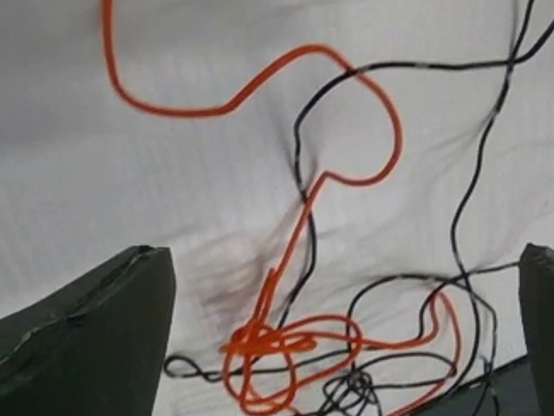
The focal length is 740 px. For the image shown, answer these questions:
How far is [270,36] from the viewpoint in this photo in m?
0.178

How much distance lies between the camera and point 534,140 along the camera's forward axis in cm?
23.1

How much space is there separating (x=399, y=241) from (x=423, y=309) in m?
0.035

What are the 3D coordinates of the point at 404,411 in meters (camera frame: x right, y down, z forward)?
(0.050, 0.079, 0.288)

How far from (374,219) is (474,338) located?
8.5 cm

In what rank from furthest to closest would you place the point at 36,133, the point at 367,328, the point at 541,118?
the point at 367,328 → the point at 541,118 → the point at 36,133

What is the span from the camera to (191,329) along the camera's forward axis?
0.731ft

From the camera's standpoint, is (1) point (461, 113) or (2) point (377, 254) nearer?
(1) point (461, 113)

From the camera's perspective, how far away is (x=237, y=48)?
0.177 m

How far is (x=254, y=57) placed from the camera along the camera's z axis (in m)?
0.179

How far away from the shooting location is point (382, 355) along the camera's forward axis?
26.3 cm

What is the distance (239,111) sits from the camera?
186 mm

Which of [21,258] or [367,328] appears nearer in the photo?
[21,258]

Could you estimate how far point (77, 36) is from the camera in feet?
0.531

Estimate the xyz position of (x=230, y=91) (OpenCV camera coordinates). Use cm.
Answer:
(-1.1, -2.9, 18.2)

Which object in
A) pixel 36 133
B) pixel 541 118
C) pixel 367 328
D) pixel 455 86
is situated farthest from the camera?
pixel 367 328

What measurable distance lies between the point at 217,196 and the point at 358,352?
0.087 metres

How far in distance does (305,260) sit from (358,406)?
8.0 centimetres

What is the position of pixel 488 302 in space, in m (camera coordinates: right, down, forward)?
(0.079, 0.035, 0.270)

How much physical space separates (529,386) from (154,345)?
228 millimetres

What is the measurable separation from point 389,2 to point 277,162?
5.1cm

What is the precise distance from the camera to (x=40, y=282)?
0.194m
